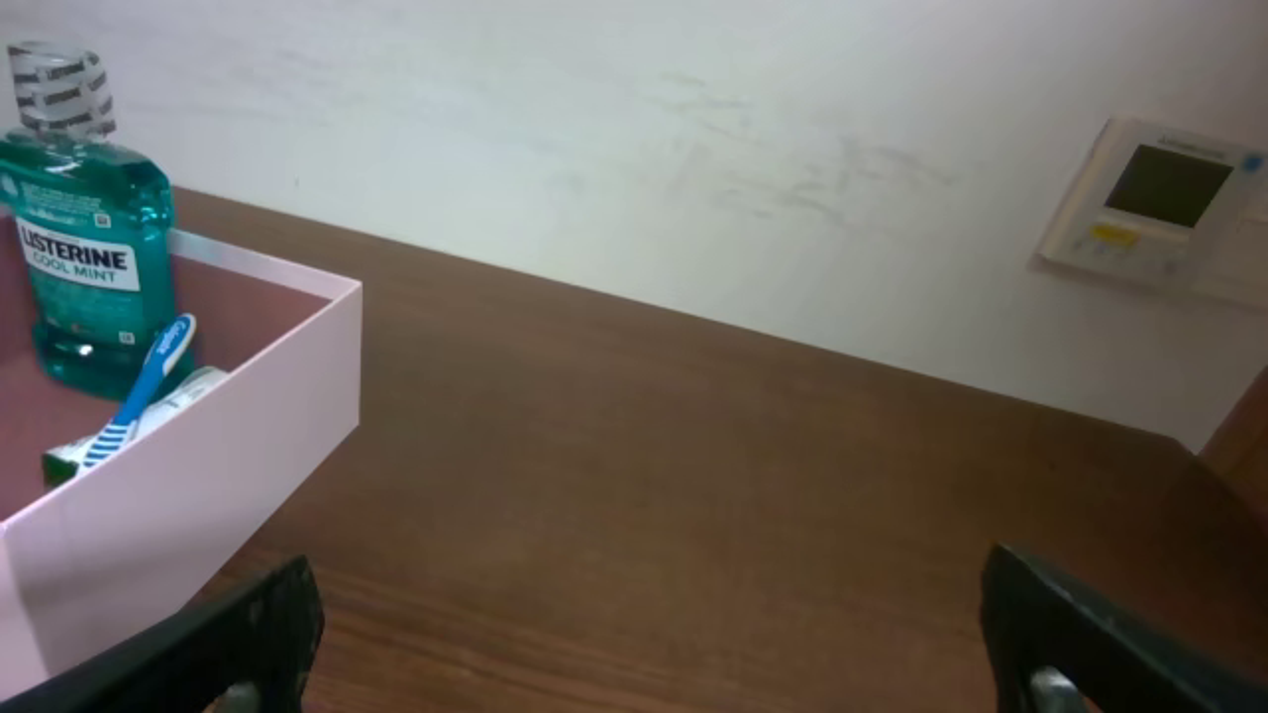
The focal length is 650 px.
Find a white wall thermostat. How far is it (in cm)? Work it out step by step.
Position in the image: (1163, 191)
Endpoints: (1072, 184), (1242, 227)
Apparent size = sqrt((1242 - 1072)**2 + (227 - 184)**2) = 175 px
Actual size ~ 14.7 cm
Depth = focal length * actual size / apparent size = 650 * 14.7 / 175 = 54.6 cm
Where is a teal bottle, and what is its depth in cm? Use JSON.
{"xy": [86, 191], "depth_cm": 29.2}
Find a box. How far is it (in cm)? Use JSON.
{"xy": [115, 543], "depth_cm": 21.5}
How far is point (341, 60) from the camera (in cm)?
55.5
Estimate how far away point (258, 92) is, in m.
0.57
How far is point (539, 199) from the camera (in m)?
0.59
